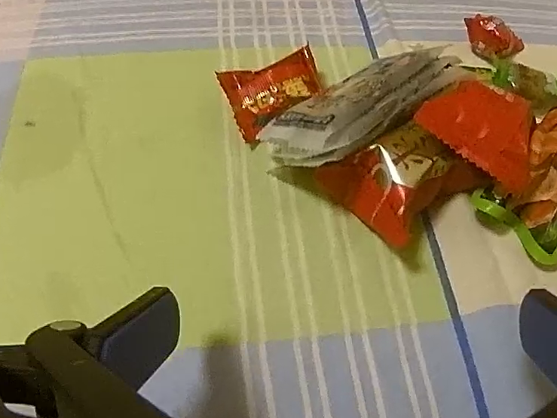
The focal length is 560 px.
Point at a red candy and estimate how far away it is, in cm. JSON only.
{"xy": [262, 93], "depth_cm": 23.0}
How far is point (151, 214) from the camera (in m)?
0.20
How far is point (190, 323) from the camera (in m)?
0.18
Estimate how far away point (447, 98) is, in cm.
20.7
